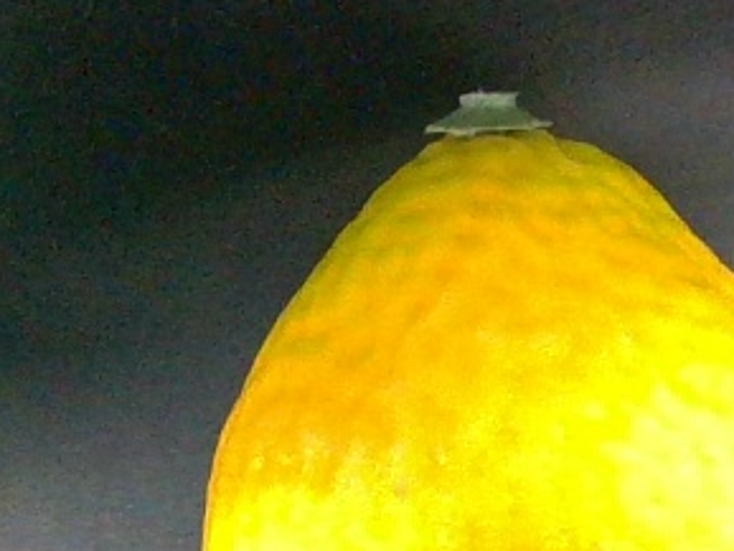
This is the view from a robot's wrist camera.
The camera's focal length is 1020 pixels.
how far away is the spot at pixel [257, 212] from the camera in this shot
The distance from the camera to the spot at pixel [257, 212] is 0.141 m.

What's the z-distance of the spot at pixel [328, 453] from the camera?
The depth at the spot at pixel [328, 453] is 0.067 m.

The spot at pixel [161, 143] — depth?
The spot at pixel [161, 143] sits 0.142 m from the camera.

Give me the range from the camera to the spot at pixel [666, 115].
The range from the camera to the spot at pixel [666, 115] is 0.135 m.

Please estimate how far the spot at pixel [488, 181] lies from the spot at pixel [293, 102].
A string stretched from the spot at pixel [488, 181] to the spot at pixel [293, 102] would measure 0.069 m.

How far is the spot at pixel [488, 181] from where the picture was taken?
The distance between the lens and the spot at pixel [488, 181] is 0.076 m.

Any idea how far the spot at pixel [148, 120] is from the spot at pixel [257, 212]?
The Euclidean distance from the spot at pixel [148, 120] to the spot at pixel [257, 212] measures 0.020 m.

